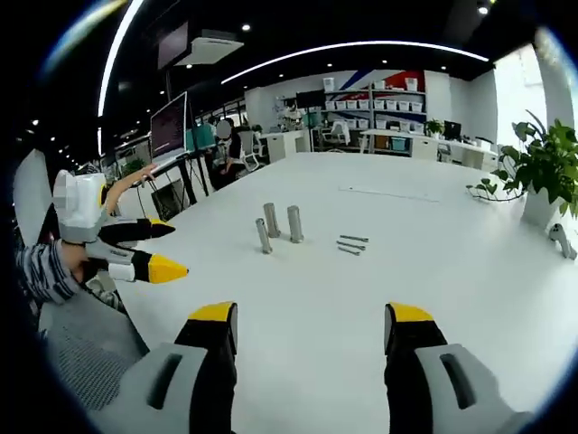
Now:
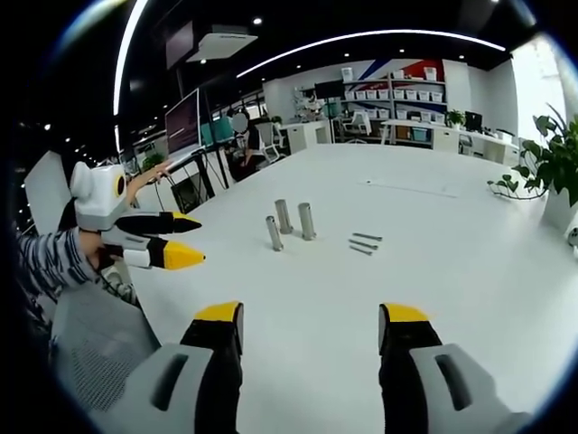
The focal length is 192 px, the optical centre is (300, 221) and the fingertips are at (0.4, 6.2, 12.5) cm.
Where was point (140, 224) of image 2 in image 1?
[120, 232]
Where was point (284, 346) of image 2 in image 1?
[278, 350]
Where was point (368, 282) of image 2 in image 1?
[357, 283]
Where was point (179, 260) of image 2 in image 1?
[163, 274]
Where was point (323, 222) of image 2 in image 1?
[311, 225]
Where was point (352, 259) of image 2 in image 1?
[340, 260]
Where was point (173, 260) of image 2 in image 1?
[158, 274]
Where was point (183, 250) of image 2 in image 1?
[167, 264]
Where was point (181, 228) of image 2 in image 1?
[157, 233]
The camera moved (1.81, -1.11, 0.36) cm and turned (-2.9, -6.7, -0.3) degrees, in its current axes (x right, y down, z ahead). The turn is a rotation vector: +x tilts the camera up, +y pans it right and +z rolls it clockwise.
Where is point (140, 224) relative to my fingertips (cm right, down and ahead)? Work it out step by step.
Same point in image 1: (120, 232)
Lens distortion: too large to triangulate
Estimated depth ≈ 18.9 cm
Right of the camera ≈ -21.3 cm
Down from the camera ≈ 0.4 cm
From the fingertips = (right, down, depth) - fingertips = (-21.3, 0.4, 18.9) - (0.4, 6.2, 12.5) = (-21.7, -5.8, 6.4) cm
Is that point where the fingertips would close? no
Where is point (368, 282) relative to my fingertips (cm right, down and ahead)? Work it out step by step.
Same point in image 1: (357, 283)
Lens distortion: small
Without the rotation = (357, 283) rotated by (2.9, 6.7, 0.3) degrees = (381, 275)
Shift in x = 381 - 368 = 13 px
Pixels from centre = 381 - 300 = 81 px
Depth = (focal length × move right - pixels from centre × move ahead) / shift = (192 × 1.81 - 81 × 0.36) / 13 = (347.52 - 29.16) / 13 = 318.36 / 13 = 24.5 cm
Right of the camera ≈ 9.4 cm
Down from the camera ≈ 8.4 cm
From the fingertips = (right, down, depth) - fingertips = (9.4, 8.4, 24.5) - (0.4, 6.2, 12.5) = (9.0, 2.2, 12.0) cm
Is that point where the fingertips would close? no
